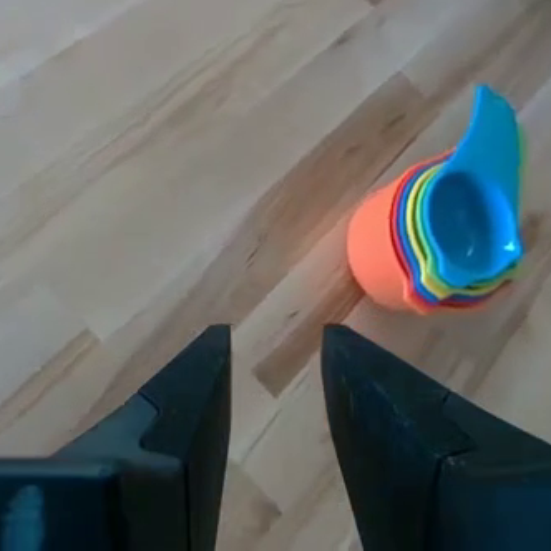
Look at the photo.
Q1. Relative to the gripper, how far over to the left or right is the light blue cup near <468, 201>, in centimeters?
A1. It's 12.1 centimeters right.

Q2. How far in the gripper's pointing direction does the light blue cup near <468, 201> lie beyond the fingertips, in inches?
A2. About 7.8 inches, forward only.

